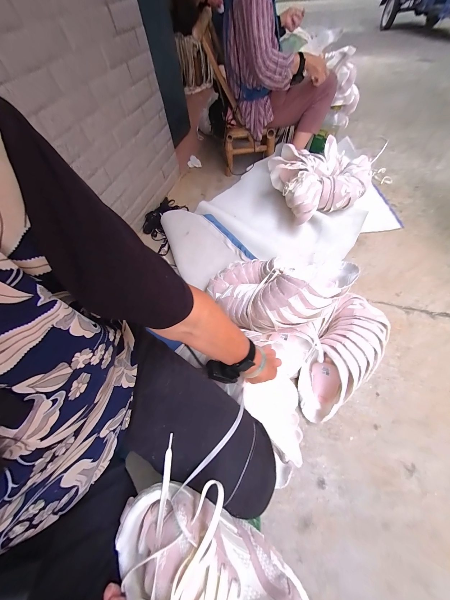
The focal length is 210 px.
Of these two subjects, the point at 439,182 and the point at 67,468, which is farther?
the point at 439,182

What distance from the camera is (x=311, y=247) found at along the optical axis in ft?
3.311

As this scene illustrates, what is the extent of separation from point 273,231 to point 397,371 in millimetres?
771

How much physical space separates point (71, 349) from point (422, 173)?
5.929 feet

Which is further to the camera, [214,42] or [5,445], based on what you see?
[214,42]

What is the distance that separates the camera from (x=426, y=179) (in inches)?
47.82

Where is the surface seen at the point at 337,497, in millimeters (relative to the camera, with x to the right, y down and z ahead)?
(295, 520, 546)

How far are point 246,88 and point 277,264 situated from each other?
87.8 cm

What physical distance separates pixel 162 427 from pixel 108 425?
0.072 m

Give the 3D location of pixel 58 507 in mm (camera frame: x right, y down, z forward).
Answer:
(-195, 242, 243)

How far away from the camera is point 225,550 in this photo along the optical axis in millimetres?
233

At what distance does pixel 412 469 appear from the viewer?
56.4 centimetres

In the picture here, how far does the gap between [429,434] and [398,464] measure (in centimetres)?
13.1

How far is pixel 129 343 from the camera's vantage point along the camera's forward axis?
1.123ft

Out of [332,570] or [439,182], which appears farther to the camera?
[439,182]

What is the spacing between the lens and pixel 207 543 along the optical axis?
0.222m

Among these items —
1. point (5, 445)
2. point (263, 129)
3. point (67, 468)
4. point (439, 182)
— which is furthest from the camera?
point (439, 182)

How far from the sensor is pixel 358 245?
0.977m

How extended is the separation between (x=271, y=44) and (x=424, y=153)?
112.2 cm

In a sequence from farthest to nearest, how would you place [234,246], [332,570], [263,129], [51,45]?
[263,129]
[234,246]
[51,45]
[332,570]

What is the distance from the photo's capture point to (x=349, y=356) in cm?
58.4

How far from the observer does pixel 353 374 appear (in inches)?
22.79

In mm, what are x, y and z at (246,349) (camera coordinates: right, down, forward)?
(37, 86, 359)
